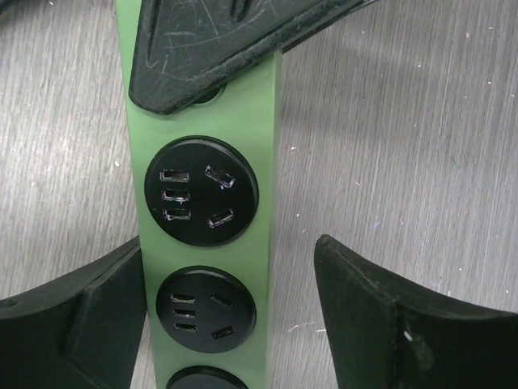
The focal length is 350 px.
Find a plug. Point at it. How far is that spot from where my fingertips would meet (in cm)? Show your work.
Where the fingertips would meet: pixel (233, 241), depth ≈ 14.9 cm
Plug: pixel (205, 301), depth ≈ 11.8 cm
Ahead = object depth - fingertip depth = 11.8 - 14.9 = -3.1 cm
Right of the fingertips ≈ -0.9 cm
Down from the fingertips ≈ 1.7 cm
Distance = √(ahead² + right² + down²) = √((-3.1)² + (-0.9)² + 1.7²) = 3.6 cm
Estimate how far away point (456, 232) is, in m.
0.277
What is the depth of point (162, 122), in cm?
10.2
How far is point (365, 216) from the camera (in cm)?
25.2
